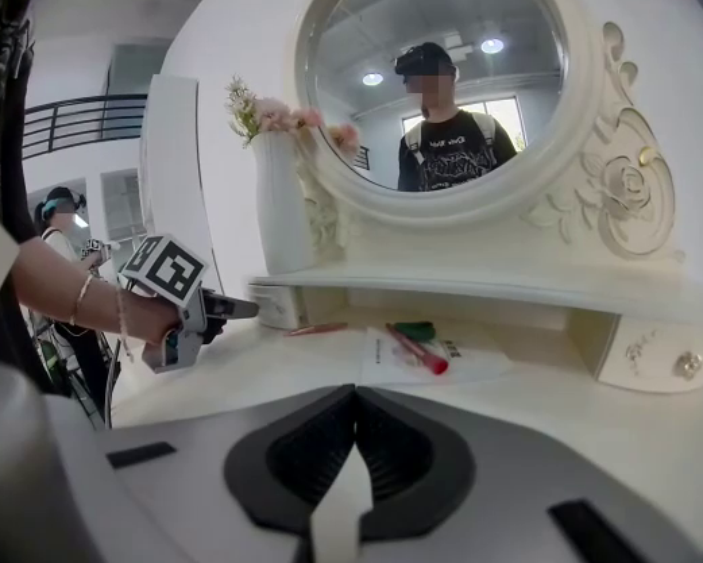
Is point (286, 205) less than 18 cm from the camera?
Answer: No.
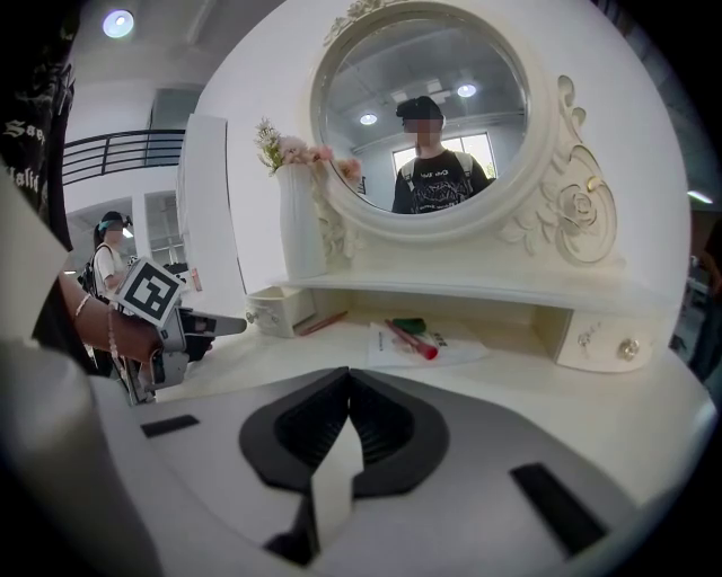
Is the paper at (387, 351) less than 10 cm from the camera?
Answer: No.
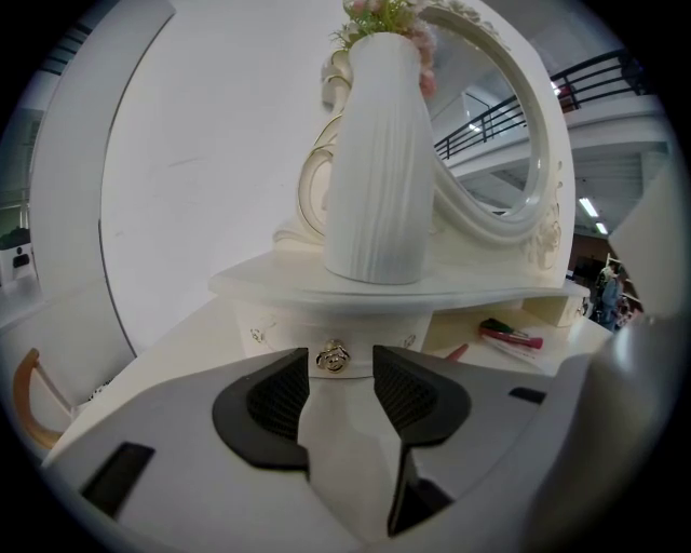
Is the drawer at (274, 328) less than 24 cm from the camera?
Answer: Yes.
